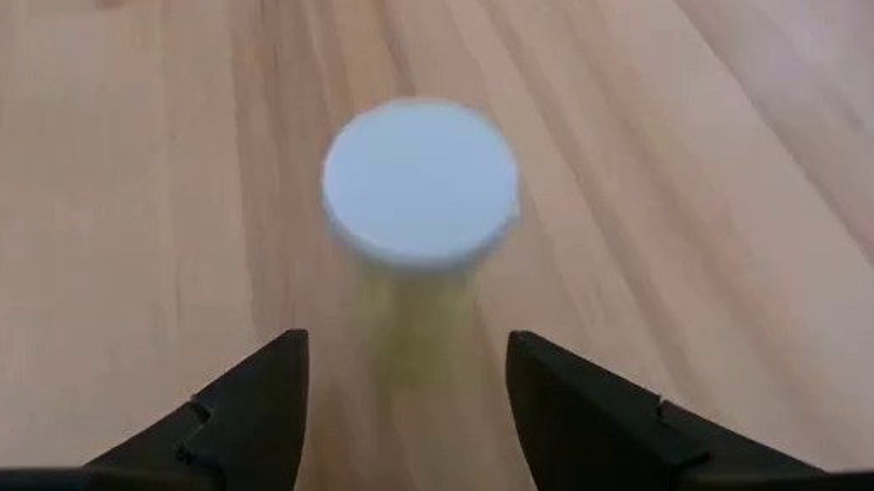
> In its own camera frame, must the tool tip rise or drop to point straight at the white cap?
up
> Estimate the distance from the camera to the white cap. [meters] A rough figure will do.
0.08 m
